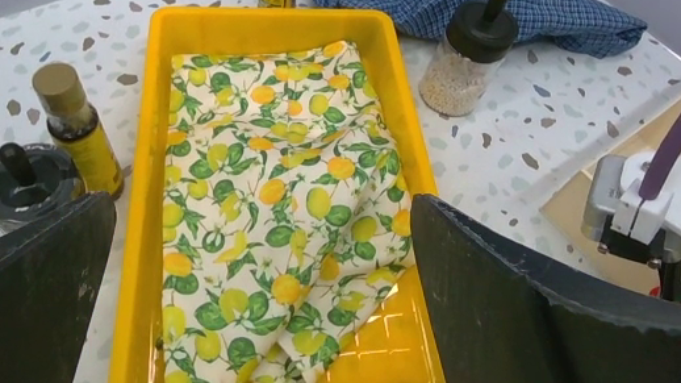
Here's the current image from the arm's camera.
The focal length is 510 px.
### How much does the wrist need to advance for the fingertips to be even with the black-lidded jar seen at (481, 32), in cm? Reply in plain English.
Only counting the approach direction, the black-lidded jar seen at (481, 32) is forward of the fingertip plane by 28.8 centimeters.

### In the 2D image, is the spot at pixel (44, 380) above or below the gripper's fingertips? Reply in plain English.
The spot at pixel (44, 380) appears below the gripper's fingertips in the 2D image.

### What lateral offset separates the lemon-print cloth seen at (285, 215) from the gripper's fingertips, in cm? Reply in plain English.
Centering the tool tip on the lemon-print cloth calls for a sideways translation of 0.6 centimeters to the right.

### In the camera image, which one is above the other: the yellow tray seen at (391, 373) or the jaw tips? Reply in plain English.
The jaw tips appear above the yellow tray seen at (391, 373) in the camera image.

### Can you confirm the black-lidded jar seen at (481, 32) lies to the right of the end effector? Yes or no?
Yes.

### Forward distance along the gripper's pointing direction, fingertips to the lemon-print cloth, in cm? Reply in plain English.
The approach depth from the fingertips to the lemon-print cloth is about 13.1 centimeters.

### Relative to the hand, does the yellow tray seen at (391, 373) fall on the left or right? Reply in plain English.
With the gripper as reference, the yellow tray sits to the right.

